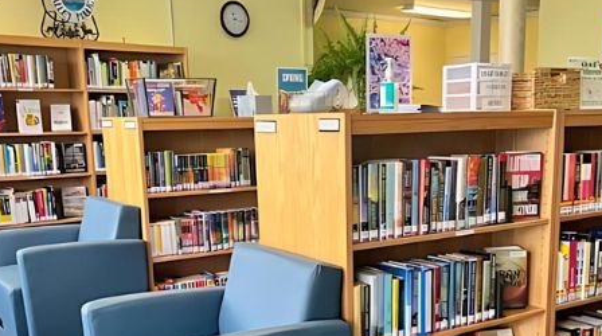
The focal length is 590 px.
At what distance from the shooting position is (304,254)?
219cm

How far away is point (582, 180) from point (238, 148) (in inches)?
84.1

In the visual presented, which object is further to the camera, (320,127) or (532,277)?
(532,277)

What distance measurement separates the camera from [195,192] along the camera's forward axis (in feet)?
12.0

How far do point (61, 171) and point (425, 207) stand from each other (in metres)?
3.84

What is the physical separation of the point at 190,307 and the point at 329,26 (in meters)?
6.98

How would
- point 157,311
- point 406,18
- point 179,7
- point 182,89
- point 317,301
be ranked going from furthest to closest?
point 406,18 > point 179,7 > point 182,89 > point 157,311 > point 317,301

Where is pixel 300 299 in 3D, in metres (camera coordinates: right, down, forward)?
(0.00, 0.44, 1.96)

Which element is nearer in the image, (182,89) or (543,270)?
(543,270)

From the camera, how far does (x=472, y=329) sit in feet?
7.63

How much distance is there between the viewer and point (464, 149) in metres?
2.64

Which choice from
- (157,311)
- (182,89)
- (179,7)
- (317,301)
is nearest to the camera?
(317,301)

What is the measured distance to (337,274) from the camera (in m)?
1.99

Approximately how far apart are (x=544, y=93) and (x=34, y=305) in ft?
8.76

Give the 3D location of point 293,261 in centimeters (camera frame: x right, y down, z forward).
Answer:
(-2, 32, 206)

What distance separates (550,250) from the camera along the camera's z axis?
7.93 ft

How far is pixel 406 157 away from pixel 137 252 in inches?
66.0

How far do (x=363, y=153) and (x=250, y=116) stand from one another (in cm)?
147

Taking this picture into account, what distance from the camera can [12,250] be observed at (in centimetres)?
381

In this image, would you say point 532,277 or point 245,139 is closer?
point 532,277

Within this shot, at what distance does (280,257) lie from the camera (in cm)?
214

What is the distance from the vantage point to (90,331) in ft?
7.36

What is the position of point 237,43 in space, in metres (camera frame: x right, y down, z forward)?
(-0.66, -1.30, 6.37)
